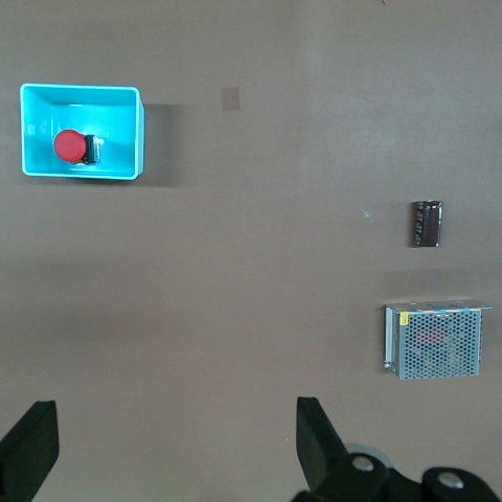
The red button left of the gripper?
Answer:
yes
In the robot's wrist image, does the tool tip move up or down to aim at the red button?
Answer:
up
